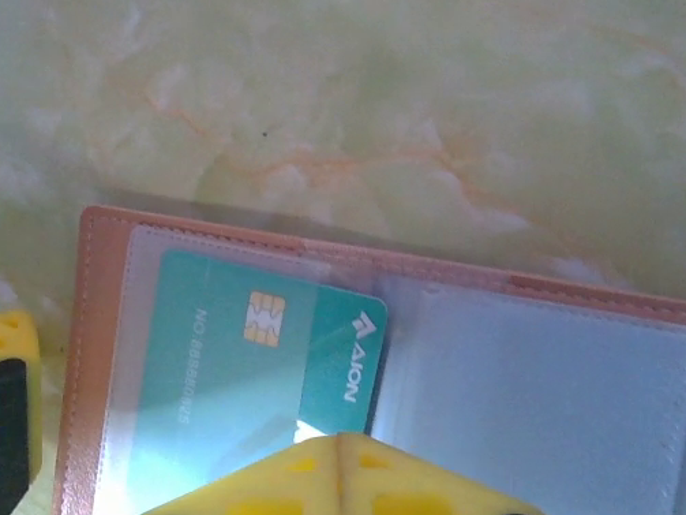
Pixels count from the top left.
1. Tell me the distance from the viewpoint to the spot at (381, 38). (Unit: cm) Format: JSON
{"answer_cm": 11.6}
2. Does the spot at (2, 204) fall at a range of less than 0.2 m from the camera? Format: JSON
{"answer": true}
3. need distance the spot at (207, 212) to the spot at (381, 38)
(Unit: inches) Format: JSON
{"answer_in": 2.2}
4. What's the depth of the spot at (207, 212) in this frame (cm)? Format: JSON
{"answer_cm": 12.8}
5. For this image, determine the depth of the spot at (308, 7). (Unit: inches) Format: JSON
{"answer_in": 4.7}
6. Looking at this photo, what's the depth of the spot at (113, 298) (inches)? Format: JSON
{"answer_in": 5.2}
